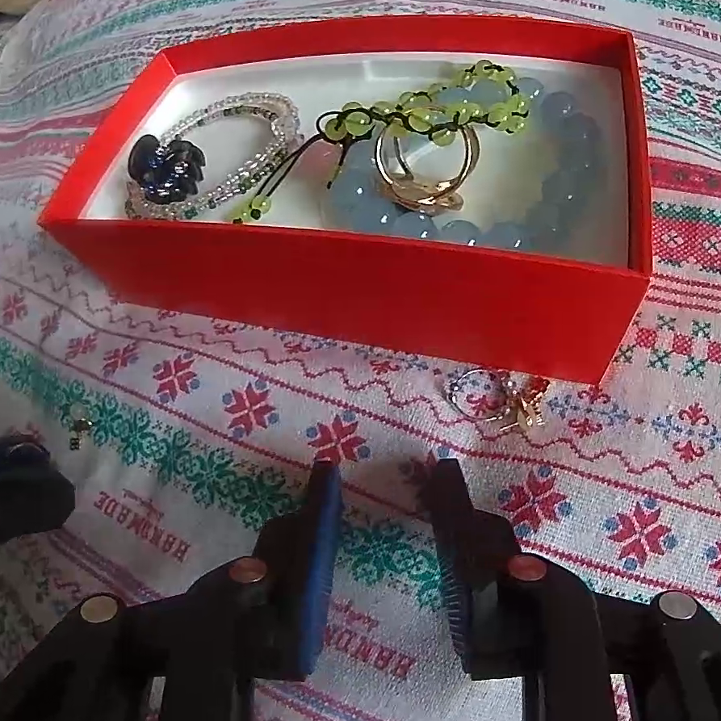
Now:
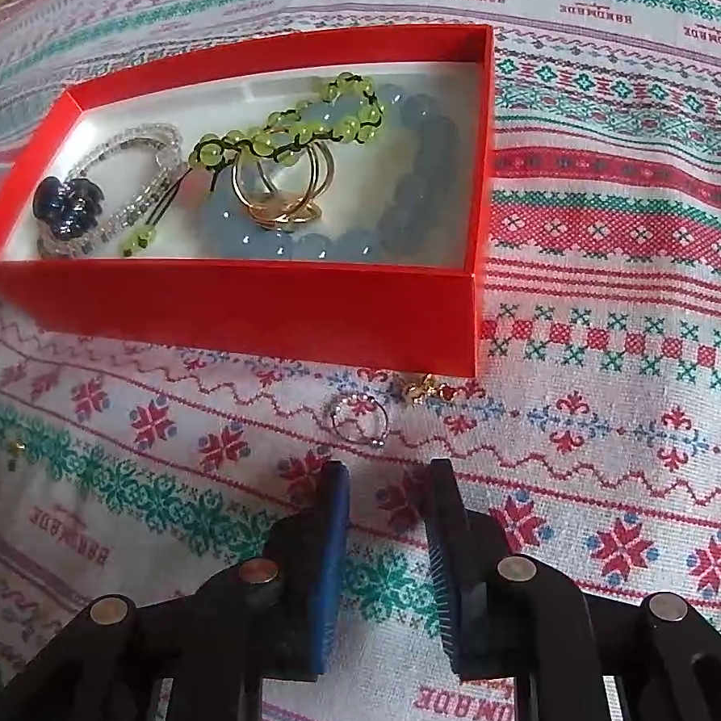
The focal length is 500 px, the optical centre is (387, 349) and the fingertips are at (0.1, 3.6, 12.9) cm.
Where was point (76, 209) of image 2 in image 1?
[176, 172]
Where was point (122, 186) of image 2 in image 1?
[225, 154]
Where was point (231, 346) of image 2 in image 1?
[341, 332]
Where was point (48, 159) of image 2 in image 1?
[140, 118]
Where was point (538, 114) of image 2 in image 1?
[652, 124]
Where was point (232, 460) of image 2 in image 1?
[349, 459]
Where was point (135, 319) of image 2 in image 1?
[239, 294]
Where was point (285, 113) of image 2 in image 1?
[417, 94]
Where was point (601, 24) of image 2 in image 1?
[698, 41]
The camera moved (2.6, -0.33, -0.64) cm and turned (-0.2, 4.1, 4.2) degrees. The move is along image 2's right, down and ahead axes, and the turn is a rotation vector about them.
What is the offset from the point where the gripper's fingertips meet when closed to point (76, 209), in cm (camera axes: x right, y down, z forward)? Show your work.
Match in image 1: (176, 172)
Lens distortion: too large to triangulate
Depth by eye ≈ 14.2 cm
Right of the camera ≈ -10.7 cm
Down from the camera ≈ -4.8 cm
From the fingertips = (right, down, depth) - fingertips = (-10.7, -4.8, 14.2) - (0.1, 3.6, 12.9) = (-10.8, -8.4, 1.3) cm
Between the fingers? no
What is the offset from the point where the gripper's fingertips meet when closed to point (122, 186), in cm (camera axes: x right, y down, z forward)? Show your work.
Match in image 1: (225, 154)
Lens distortion: too large to triangulate
Depth by eye ≈ 15.7 cm
Right of the camera ≈ -9.7 cm
Down from the camera ≈ -6.0 cm
From the fingertips = (right, down, depth) - fingertips = (-9.7, -6.0, 15.7) - (0.1, 3.6, 12.9) = (-9.8, -9.6, 2.8) cm
Between the fingers? no
